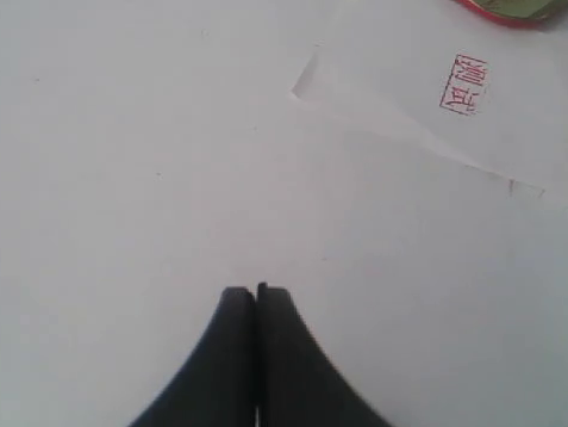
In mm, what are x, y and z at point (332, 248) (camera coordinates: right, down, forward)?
(20, 14, 246)

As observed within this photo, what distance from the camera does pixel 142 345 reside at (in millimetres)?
219

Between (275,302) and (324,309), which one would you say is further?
(324,309)

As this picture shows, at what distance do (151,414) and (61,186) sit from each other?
197mm

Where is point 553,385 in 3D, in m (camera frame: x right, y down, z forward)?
(0.096, 0.061, 0.225)

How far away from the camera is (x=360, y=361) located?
8.76 inches

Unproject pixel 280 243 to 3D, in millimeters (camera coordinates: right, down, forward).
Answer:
(-2, 13, 245)

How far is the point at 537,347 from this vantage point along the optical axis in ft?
0.76

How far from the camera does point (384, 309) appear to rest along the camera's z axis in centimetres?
23.4

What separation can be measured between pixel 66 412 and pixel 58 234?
0.07 metres

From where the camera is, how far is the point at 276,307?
0.349ft

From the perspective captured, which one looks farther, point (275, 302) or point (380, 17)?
point (380, 17)

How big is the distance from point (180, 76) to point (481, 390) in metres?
0.19

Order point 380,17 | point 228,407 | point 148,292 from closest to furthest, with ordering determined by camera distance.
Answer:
point 228,407, point 148,292, point 380,17

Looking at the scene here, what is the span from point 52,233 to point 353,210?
0.13 metres

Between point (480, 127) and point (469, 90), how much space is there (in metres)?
0.02

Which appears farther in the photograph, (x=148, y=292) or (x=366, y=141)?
(x=366, y=141)

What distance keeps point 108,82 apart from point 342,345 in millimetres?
167

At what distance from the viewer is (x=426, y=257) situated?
247mm

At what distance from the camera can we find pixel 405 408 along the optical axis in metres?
0.22

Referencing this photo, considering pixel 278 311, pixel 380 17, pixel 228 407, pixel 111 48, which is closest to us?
pixel 228 407

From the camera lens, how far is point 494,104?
0.29 m

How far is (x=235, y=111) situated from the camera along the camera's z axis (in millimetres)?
280
